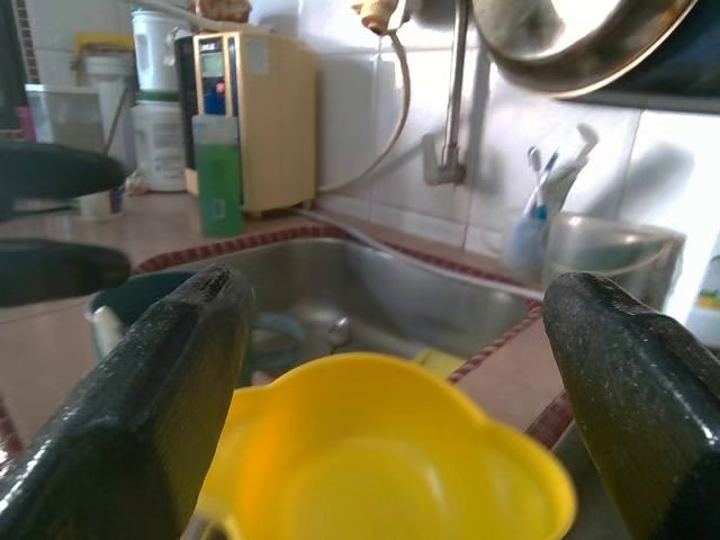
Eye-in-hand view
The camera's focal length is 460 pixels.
Query: The spot at pixel x=403, y=482 — depth? Tell me briefly.
Result: The spot at pixel x=403, y=482 sits 198 mm from the camera.
Query: Check: the spot at pixel x=297, y=90 nearer than 300 mm to camera?
Result: no
Query: Range to the spot at pixel x=665, y=467? Use a full sentence.
Result: The camera sees the spot at pixel x=665, y=467 at a depth of 62 mm.
Query: Compare the depth of the spot at pixel x=712, y=61 and the spot at pixel x=208, y=223. Which is farther? Use a full sentence.
Result: Comparing the spot at pixel x=712, y=61 with the spot at pixel x=208, y=223, the object at greater depth is the spot at pixel x=208, y=223.
